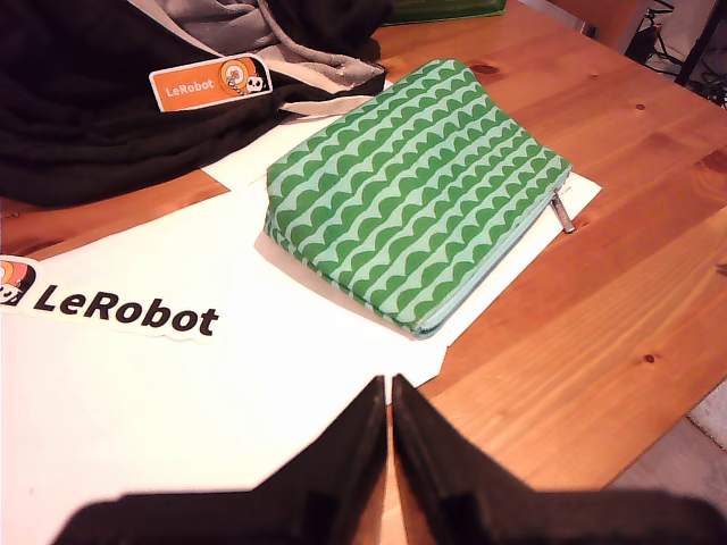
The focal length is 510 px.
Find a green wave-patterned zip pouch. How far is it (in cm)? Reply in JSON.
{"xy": [420, 187], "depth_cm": 34.0}
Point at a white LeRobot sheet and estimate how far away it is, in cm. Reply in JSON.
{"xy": [149, 386], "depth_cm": 28.5}
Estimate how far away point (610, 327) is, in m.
0.33
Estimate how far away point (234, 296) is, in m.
0.33
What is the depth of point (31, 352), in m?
0.29
